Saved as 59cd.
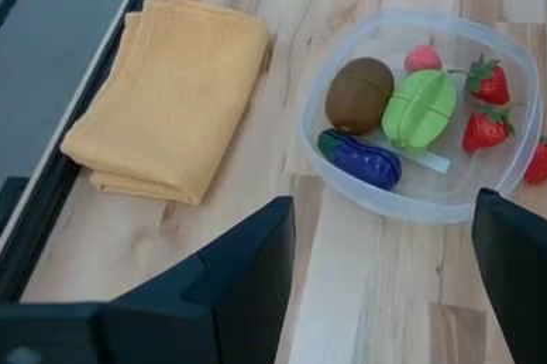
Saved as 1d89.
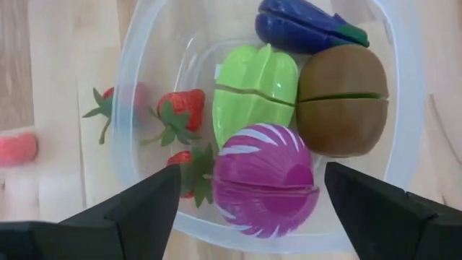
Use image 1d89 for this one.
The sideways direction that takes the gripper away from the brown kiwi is left.
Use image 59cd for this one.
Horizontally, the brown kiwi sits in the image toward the right.
